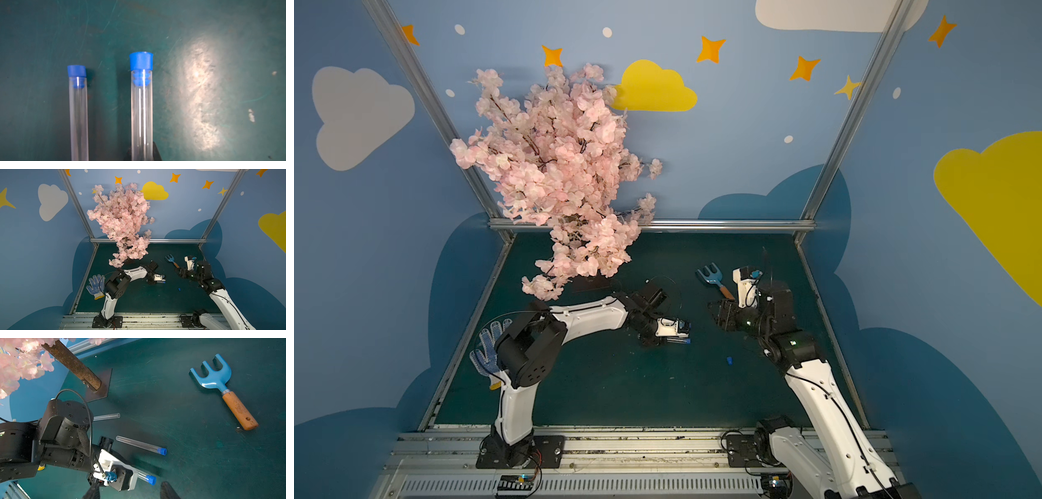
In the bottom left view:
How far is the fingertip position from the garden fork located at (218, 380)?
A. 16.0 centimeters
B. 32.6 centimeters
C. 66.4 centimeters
B
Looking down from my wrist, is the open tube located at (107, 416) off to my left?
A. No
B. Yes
B
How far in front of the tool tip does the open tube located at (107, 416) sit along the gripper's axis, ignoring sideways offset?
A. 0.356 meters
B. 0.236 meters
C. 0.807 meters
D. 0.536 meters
A
